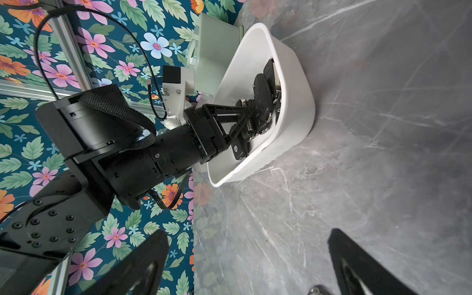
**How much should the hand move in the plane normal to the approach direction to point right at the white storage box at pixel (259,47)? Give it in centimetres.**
Go 2.2 centimetres to the right and 9.7 centimetres up.

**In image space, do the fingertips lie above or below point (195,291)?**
In the picture, the fingertips are above point (195,291).

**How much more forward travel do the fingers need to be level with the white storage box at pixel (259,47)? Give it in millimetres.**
Still 212 millimetres.

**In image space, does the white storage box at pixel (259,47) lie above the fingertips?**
Yes.

